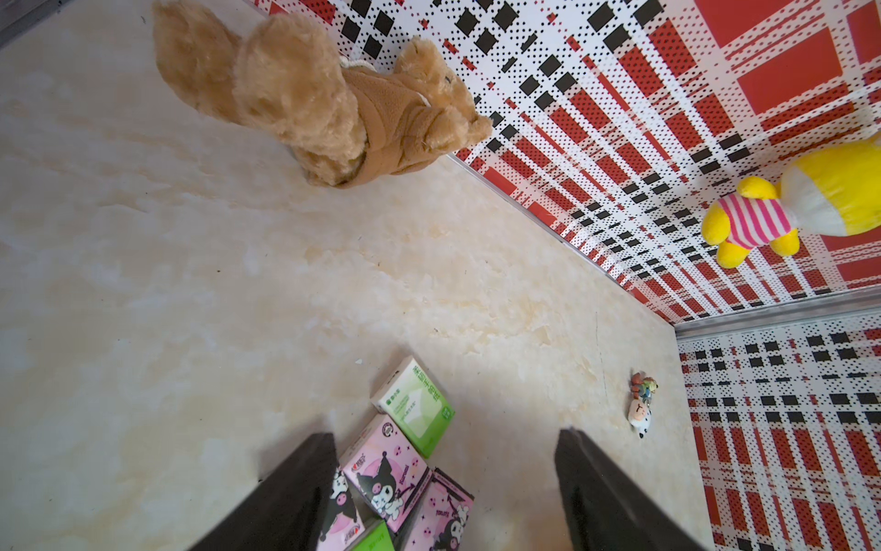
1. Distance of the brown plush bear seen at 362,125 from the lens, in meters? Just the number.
0.269
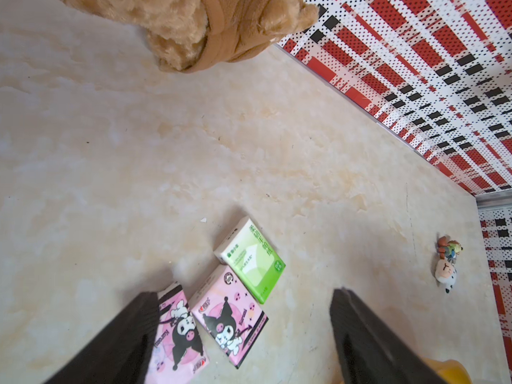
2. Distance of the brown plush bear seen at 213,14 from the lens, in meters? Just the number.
0.239
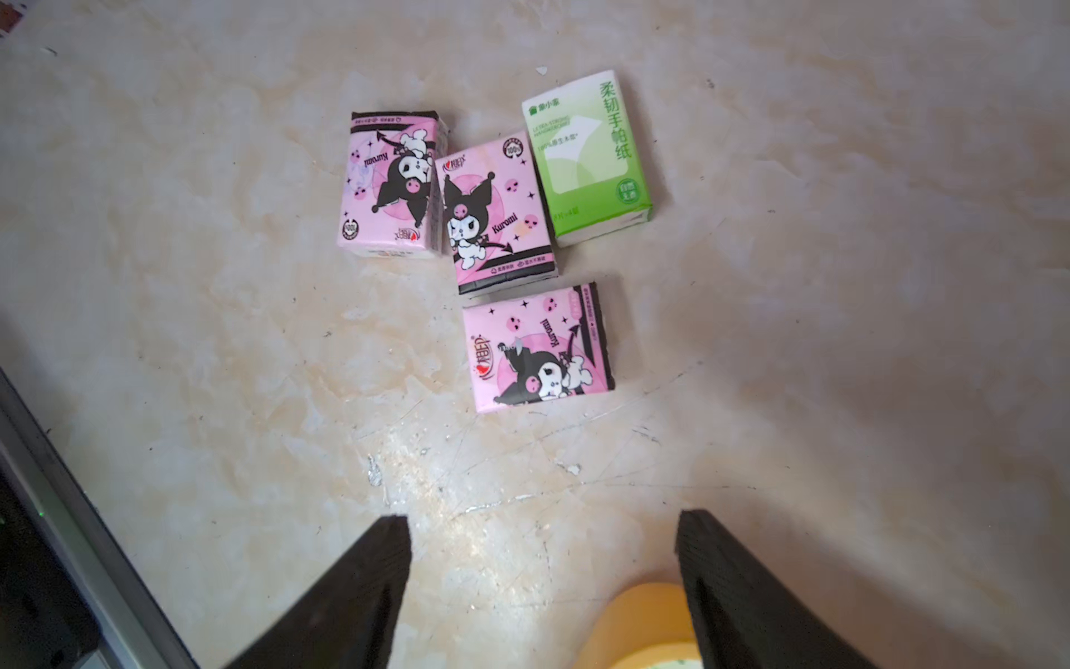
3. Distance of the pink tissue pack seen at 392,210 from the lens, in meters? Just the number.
0.211
